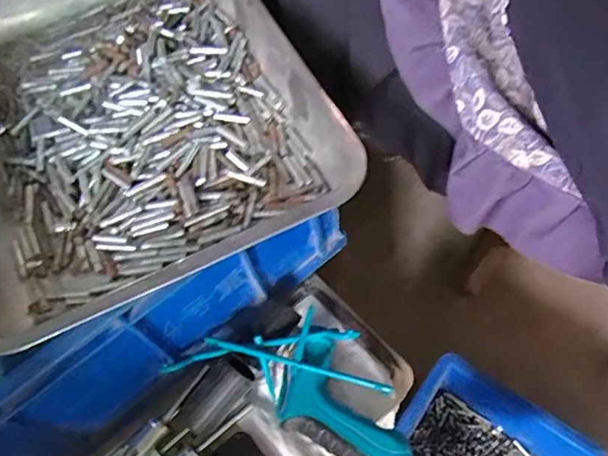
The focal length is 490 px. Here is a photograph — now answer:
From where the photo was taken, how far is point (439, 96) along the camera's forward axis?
14.26 inches

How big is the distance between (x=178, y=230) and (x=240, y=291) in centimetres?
10.7

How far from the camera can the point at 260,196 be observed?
0.350 metres

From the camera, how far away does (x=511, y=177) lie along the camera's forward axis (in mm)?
317

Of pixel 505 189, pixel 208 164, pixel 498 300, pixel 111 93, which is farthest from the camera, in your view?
pixel 498 300

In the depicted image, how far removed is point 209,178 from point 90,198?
8.5 centimetres

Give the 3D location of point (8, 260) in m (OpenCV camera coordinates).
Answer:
(-0.199, 0.023, 0.348)

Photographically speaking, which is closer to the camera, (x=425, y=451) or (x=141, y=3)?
(x=141, y=3)

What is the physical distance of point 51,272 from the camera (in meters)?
0.337

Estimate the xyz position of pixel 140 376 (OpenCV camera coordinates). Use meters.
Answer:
(-0.133, 0.123, 0.407)

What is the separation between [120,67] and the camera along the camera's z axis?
1.362 ft

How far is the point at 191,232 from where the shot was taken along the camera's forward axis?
33.7cm

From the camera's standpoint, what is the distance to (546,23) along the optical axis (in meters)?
0.216

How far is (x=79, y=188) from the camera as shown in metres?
0.367

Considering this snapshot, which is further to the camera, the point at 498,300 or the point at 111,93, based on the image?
the point at 498,300

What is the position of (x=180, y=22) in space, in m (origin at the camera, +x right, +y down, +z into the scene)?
(-0.103, -0.172, 0.441)

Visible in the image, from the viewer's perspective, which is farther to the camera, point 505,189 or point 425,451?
point 425,451

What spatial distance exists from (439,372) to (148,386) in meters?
0.302

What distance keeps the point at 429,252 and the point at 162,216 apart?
53.1cm

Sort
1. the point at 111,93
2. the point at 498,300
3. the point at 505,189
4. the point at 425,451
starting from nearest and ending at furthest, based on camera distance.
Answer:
the point at 505,189 < the point at 111,93 < the point at 425,451 < the point at 498,300

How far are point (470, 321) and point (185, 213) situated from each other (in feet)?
1.726

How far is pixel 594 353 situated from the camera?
65.9 centimetres

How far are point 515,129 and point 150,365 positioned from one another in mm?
326
